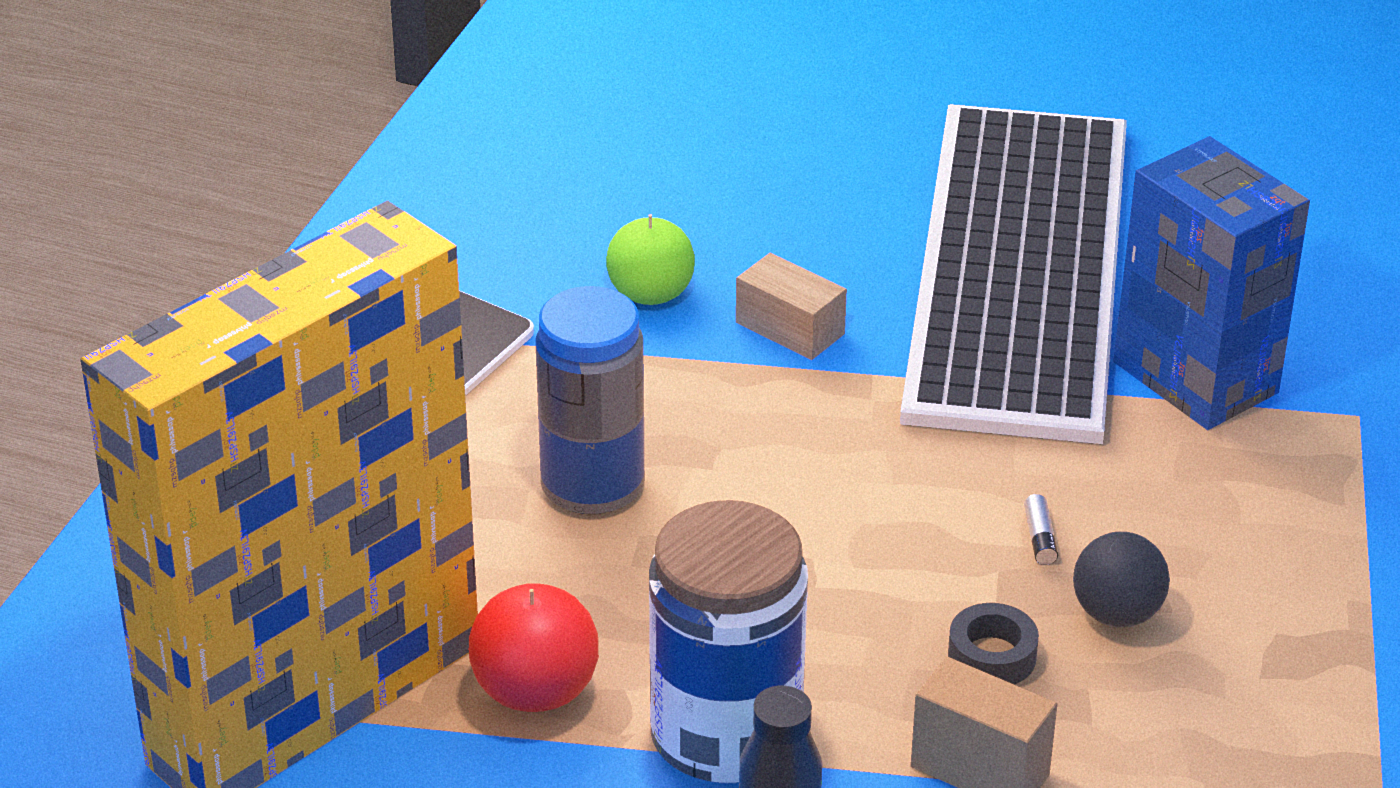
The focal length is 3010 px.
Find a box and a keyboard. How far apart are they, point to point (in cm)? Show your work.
Box: pixel (981, 730), depth ≈ 165.3 cm
Keyboard: pixel (1018, 277), depth ≈ 203.9 cm
Offset in the image plane ≈ 27.1 cm
Depth offset = 203.9 − 165.3 = 38.6 cm
Distance = √(offset in the image plane² + depth offset²) = √(27.1² + 38.6²) = 47.2 cm
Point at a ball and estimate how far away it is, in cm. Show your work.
Location: (1121, 579)
Edge pixels: (1100, 536), (1142, 621)
Apparent size = √((1142 − 1100)² + (621 − 536)²) = 95 px
Actual size ≈ 5.5 cm
Distance = focal length × actual size / apparent size = 3010 × 5.5 / 95 = 174.3 cm
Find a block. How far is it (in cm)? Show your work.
Location: (790, 305)
Edge pixels: (736, 279), (844, 332)
Apparent size = √((844 − 736)² + (332 − 279)²) = 120 px
Actual size ≈ 8.0 cm
Distance = focal length × actual size / apparent size = 3010 × 8.0 / 120 = 200.7 cm
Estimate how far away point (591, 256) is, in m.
2.08
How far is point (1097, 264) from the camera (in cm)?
204.6
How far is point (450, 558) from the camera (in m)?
1.72
